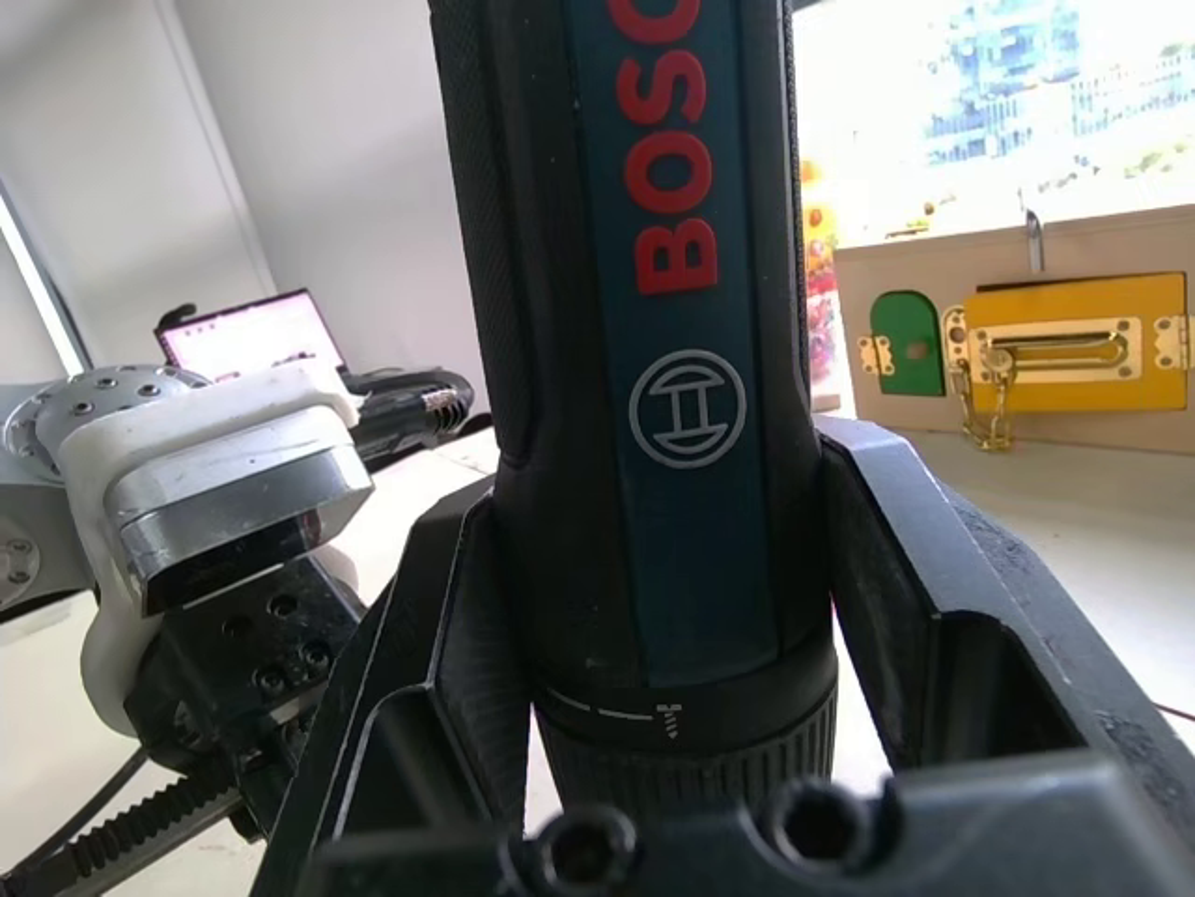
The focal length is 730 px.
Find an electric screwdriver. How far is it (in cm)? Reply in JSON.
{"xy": [624, 148], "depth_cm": 6.1}
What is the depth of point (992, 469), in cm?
41.0
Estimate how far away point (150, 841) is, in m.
0.161
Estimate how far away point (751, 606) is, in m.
0.075
